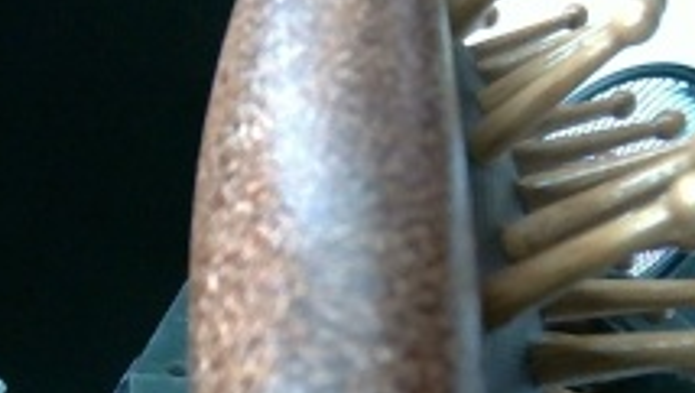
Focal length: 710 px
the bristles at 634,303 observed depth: 3.0 in
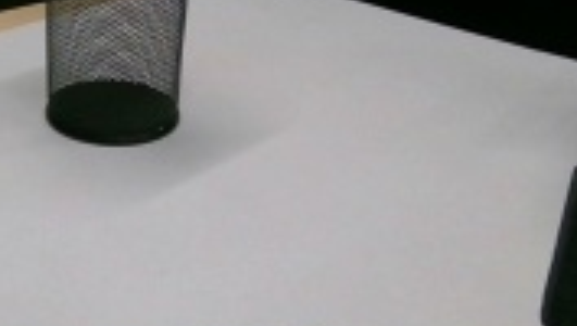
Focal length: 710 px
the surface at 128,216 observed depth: 13.4 in
